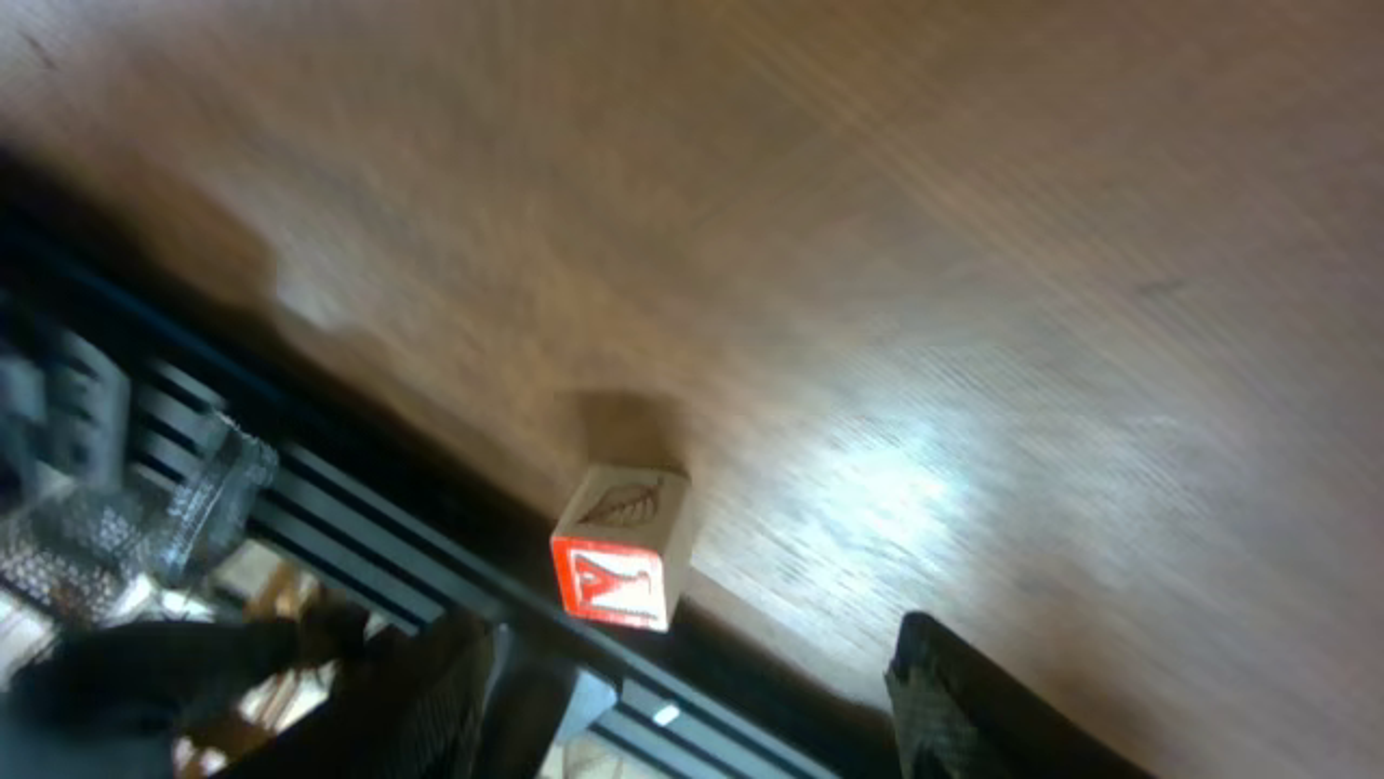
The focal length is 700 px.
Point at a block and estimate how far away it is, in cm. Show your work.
Location: (621, 537)
Opposite edges: (609, 622), (634, 469)
Size in the image = √((634 − 609)² + (622 − 469)²) = 155 px
Actual size ≈ 4.1 cm
Depth = focal length × actual size ÷ size in the image = 700 × 4.1 ÷ 155 = 18.5 cm
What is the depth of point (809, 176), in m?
0.141
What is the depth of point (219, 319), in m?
0.206
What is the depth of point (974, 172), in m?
0.132
